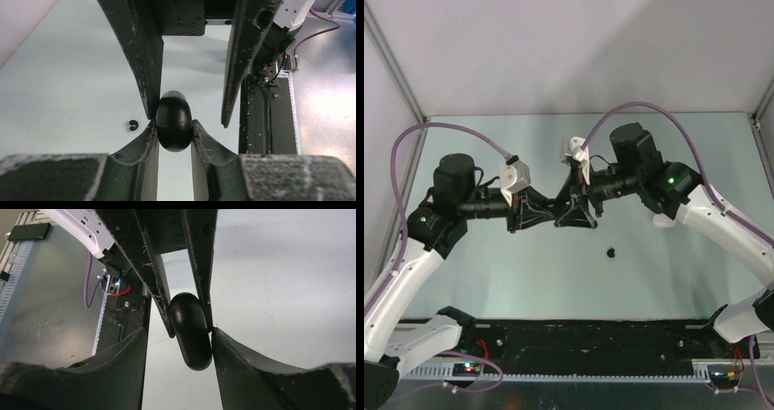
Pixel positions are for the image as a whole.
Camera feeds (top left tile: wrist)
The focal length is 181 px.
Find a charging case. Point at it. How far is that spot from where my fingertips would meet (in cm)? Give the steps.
Where the fingertips would meet: pixel (177, 123), depth ≈ 14.9 cm
Charging case: pixel (173, 119), depth ≈ 11.5 cm
Forward = object depth − fingertip depth = 11.5 − 14.9 = -3.4 cm
Right of the fingertips ≈ -0.2 cm
Down from the fingertips ≈ -0.7 cm
Distance = √(forward² + right² + down²) = √((-3.4)² + (-0.2)² + (-0.7)²) = 3.5 cm
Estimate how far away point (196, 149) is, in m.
0.10
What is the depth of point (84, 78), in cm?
52.1
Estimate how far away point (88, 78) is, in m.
0.52
